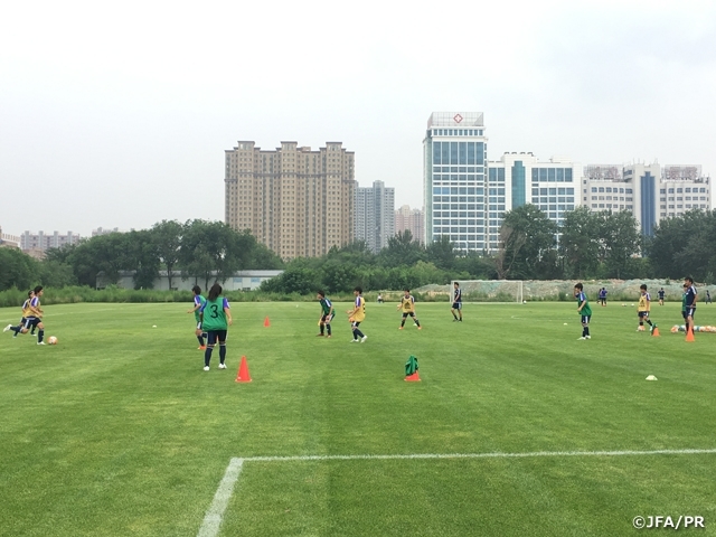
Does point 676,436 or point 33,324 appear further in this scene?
point 33,324

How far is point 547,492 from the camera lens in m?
5.88

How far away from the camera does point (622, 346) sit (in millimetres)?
19953

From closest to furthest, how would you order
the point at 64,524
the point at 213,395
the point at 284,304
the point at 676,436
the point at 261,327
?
the point at 64,524, the point at 676,436, the point at 213,395, the point at 261,327, the point at 284,304

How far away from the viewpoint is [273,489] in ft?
19.7

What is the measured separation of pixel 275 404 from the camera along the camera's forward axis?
34.0 ft

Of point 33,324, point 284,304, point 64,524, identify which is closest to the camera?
point 64,524

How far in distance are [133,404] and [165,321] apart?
25415 mm

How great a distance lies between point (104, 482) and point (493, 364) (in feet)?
35.9

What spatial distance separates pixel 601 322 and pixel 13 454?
29775 millimetres

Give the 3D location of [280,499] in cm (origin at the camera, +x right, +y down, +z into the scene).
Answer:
(-69, 204, 572)

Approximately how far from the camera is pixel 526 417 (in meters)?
9.17

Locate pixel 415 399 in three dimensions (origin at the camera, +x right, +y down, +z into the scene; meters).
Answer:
(0.94, 2.15, 10.62)

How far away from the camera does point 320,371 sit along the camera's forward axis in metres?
14.2

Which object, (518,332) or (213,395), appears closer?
(213,395)

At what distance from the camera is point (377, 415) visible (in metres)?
9.35

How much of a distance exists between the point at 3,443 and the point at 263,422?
3167mm

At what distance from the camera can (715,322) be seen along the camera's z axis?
3209 cm

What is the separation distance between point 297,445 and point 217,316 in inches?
288

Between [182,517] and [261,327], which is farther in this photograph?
[261,327]

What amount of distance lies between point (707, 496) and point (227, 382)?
9.07 m

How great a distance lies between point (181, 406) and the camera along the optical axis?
1015cm

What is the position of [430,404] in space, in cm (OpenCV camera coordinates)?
(114, 214, 1022)
